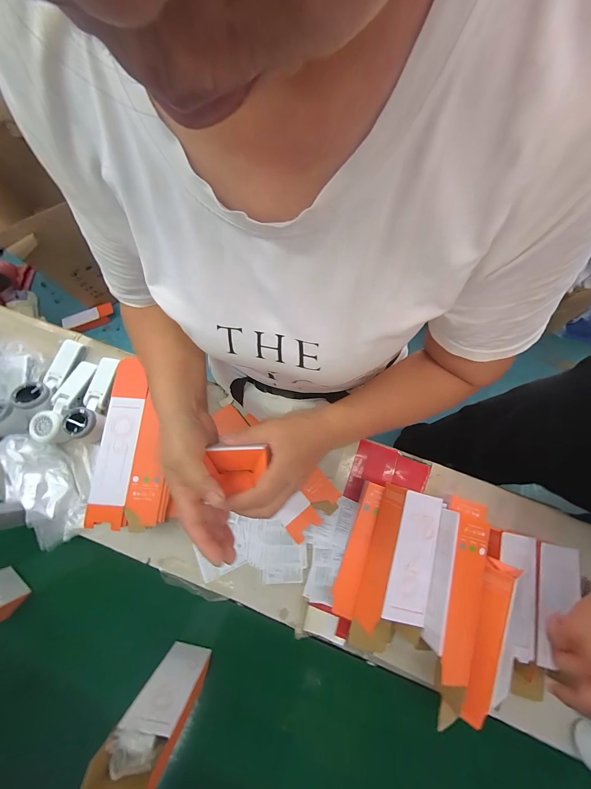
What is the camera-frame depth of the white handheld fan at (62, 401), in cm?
55.1
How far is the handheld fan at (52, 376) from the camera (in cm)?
56.9
